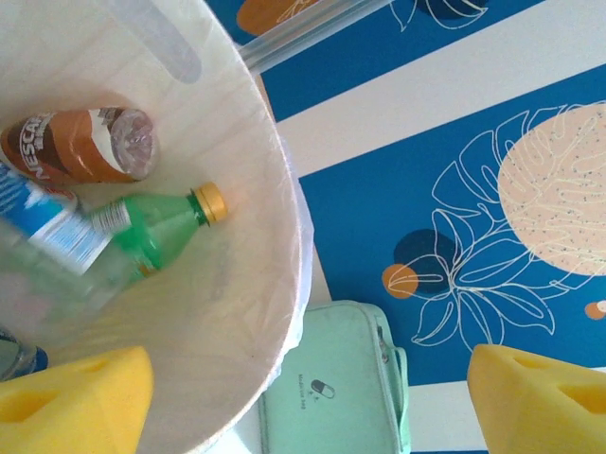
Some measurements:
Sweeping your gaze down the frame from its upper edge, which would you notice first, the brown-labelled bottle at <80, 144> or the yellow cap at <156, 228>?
the brown-labelled bottle
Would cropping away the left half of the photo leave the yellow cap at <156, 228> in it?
no
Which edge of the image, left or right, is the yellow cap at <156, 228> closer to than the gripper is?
left
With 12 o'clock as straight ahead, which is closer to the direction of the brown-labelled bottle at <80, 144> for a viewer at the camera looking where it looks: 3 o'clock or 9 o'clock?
9 o'clock
